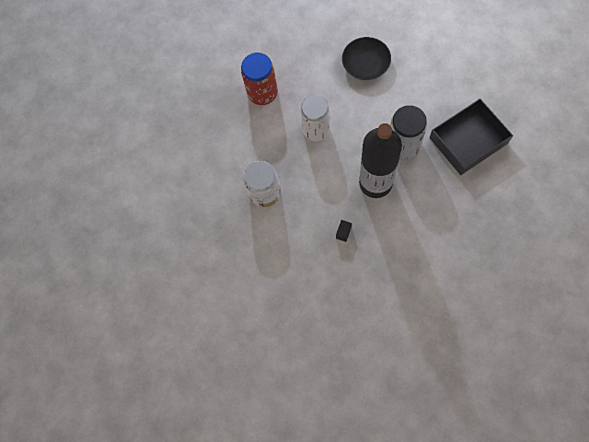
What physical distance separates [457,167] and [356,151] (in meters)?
0.265

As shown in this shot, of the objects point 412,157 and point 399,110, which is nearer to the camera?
point 399,110

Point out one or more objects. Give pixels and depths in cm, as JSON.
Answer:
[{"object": "jar", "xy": [259, 78], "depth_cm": 154.3}, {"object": "tray", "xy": [470, 136], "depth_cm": 160.0}]

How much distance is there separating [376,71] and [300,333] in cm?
74.9

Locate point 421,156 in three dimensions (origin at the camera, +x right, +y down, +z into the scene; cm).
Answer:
(33.7, -17.1, 159.6)

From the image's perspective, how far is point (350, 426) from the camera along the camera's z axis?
55.30 inches

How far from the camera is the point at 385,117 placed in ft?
5.371

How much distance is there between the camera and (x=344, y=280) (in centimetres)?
151.0

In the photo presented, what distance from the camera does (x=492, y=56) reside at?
167.1cm

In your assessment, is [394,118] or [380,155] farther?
[394,118]

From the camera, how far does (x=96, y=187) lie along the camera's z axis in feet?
5.353

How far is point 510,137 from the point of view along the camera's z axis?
60.74 inches

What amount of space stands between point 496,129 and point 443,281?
1.434 feet

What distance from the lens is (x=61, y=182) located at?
5.390 ft

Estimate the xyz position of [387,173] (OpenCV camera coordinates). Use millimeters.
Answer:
(219, -111, 1416)

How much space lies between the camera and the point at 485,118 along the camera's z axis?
1.613 metres

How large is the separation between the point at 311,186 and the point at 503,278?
0.535 metres

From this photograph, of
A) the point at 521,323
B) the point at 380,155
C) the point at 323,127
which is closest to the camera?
the point at 380,155
